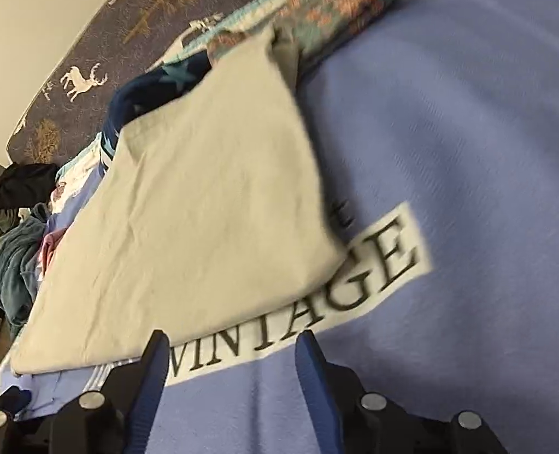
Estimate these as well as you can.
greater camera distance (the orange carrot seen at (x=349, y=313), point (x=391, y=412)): No orange carrot visible.
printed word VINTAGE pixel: (x=316, y=309)
